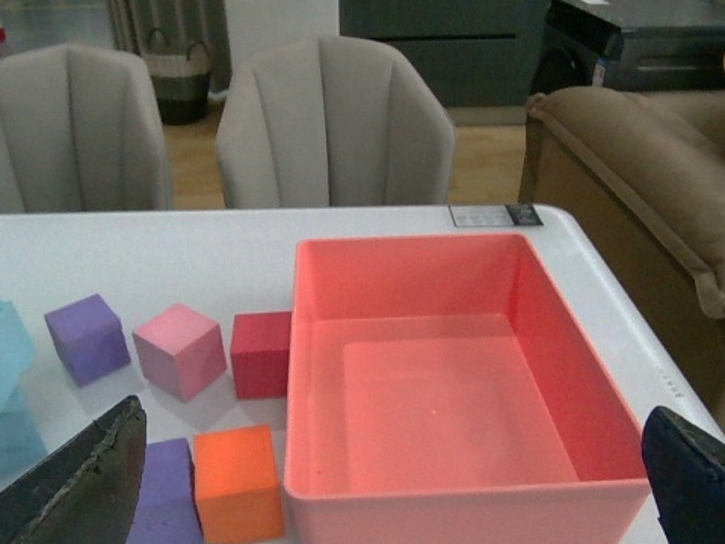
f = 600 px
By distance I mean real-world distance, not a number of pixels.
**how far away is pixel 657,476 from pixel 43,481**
roughly 9.1 centimeters

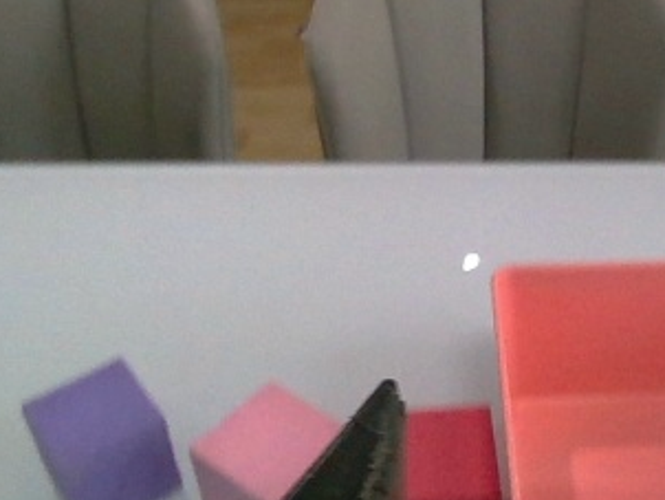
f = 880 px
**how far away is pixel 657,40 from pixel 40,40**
roughly 74.3 centimeters

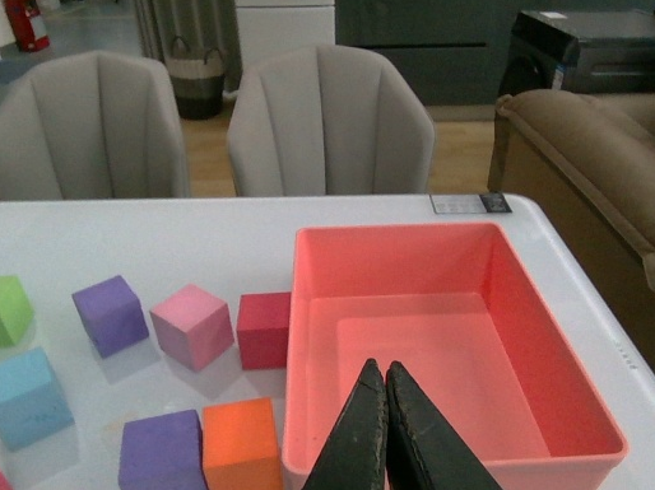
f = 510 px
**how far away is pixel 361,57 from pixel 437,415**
roughly 119.0 centimeters

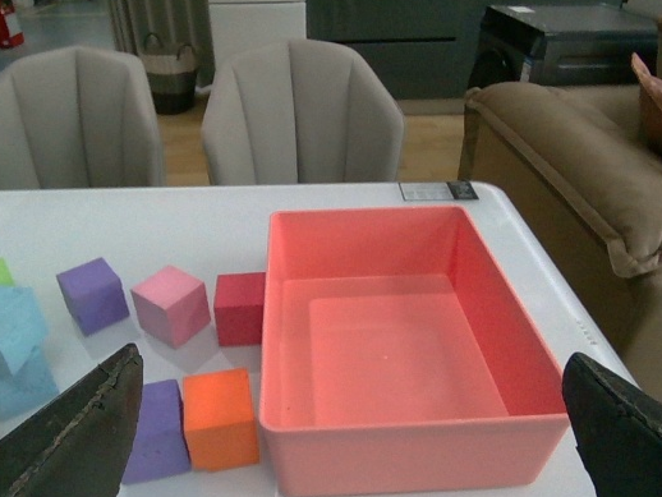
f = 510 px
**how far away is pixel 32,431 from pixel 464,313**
roughly 58.2 centimeters

